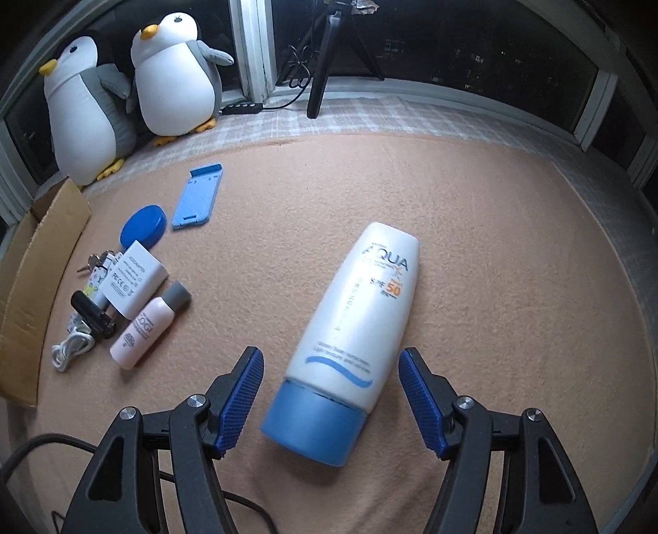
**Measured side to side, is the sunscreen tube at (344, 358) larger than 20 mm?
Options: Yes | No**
Yes

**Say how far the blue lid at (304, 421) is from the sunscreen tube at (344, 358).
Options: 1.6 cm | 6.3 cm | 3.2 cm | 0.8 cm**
3.2 cm

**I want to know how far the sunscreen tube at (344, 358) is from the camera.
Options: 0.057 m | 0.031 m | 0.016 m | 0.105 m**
0.105 m

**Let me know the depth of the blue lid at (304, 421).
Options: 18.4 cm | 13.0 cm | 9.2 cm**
9.2 cm

